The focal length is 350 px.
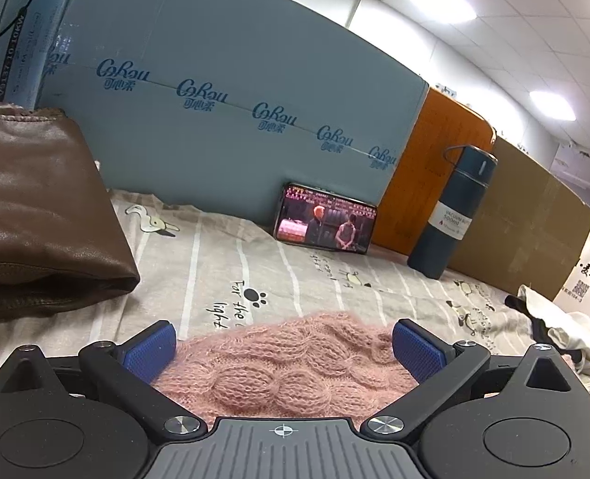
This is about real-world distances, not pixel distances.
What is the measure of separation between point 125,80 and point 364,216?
1.172ft

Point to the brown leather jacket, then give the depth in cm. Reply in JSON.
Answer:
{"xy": [0, 206], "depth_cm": 13.9}

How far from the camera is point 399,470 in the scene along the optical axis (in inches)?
1.89

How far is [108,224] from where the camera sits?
0.205 m

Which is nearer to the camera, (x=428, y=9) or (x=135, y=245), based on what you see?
(x=135, y=245)

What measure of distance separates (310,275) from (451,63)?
4.868 meters

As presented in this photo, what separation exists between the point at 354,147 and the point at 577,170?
6.618 m

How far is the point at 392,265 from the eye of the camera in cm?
51.1

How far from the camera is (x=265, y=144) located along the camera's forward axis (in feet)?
1.280

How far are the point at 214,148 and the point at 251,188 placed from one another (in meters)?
0.069

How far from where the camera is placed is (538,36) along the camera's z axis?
2.320 meters

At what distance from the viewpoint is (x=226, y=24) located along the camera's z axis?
30.5 centimetres

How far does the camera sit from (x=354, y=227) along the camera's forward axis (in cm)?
48.4

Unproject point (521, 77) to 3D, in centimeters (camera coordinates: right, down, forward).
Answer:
(302.0, -213.2, 350.1)

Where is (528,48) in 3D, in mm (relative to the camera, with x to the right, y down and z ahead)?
(2536, -2049, 2679)

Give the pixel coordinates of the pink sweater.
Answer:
(293, 369)

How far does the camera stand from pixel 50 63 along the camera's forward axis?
0.800 ft

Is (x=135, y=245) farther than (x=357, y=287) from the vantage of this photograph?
No

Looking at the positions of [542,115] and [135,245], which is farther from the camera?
[542,115]
